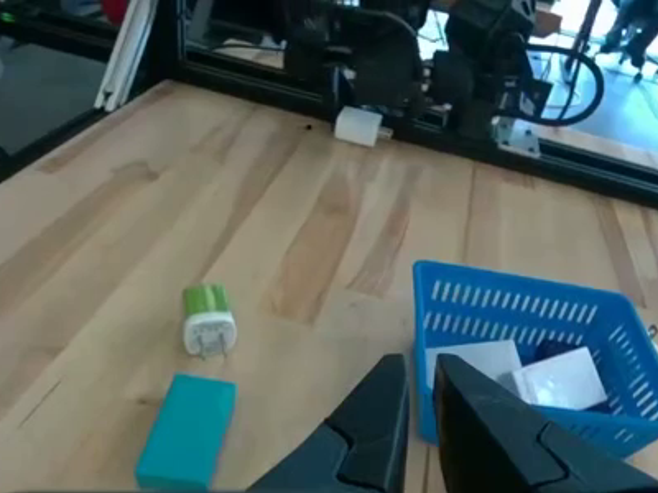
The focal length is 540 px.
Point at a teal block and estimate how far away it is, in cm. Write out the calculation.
Location: (183, 444)
Edge pixels: (154, 425), (220, 446)
Apparent size = √((220 − 154)² + (446 − 425)²) = 69 px
Real size ≈ 3.5 cm
Depth = focal length × real size / apparent size = 540 × 3.5 / 69 = 27.4 cm
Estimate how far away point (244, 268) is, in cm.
39.8
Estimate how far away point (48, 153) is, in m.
0.460
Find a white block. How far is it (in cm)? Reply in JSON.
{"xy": [556, 383], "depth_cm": 31.0}
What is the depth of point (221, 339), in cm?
32.4
